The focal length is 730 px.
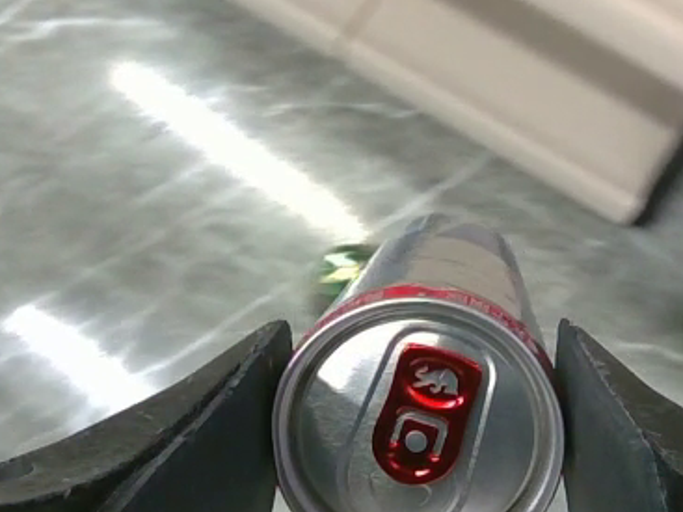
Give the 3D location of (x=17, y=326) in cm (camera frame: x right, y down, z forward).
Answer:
(-21.4, 4.7, 52.4)

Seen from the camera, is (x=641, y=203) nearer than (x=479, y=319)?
No

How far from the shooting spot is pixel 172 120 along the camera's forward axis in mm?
538

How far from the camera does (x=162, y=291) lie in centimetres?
51.7

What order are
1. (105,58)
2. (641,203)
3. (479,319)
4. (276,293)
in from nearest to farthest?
1. (479,319)
2. (641,203)
3. (276,293)
4. (105,58)

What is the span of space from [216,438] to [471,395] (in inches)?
1.66

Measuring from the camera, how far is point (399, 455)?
0.123 metres

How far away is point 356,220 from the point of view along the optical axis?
0.512 m

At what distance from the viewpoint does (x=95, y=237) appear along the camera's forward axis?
52.9cm

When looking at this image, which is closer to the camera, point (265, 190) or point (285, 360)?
point (285, 360)

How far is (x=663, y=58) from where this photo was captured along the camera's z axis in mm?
285

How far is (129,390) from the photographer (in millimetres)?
508

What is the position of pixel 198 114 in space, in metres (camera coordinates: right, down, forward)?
(-0.100, -0.100, 0.537)

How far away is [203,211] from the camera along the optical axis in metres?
0.524

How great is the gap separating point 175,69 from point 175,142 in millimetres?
54

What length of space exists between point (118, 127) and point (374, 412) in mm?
463

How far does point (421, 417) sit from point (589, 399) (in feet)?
0.096

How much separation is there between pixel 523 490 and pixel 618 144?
403 millimetres

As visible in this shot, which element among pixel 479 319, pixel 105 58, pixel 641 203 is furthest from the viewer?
pixel 105 58

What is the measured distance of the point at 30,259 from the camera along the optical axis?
0.531 m

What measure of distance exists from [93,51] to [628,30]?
40.0 cm

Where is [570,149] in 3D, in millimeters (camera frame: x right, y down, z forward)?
(154, -72, 477)

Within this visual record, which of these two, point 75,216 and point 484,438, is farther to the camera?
point 75,216
